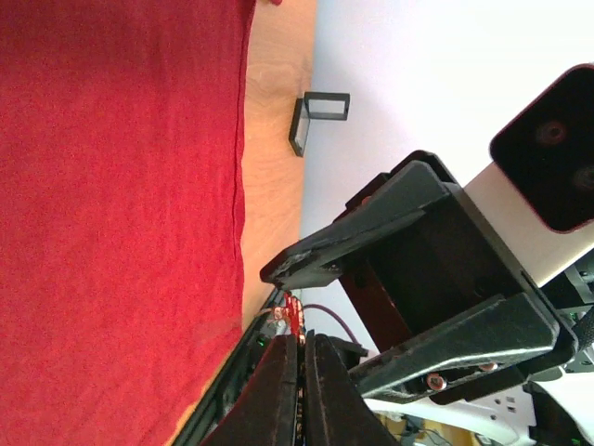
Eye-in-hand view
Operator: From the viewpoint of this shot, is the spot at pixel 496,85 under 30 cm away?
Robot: Nope
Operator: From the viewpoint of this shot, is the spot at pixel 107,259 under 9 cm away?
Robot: Nope
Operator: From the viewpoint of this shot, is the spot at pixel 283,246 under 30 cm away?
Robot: Nope
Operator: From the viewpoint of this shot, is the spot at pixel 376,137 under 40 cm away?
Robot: Nope
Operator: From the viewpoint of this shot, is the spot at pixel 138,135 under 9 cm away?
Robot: Nope
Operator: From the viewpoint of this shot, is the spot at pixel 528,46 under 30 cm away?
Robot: Nope
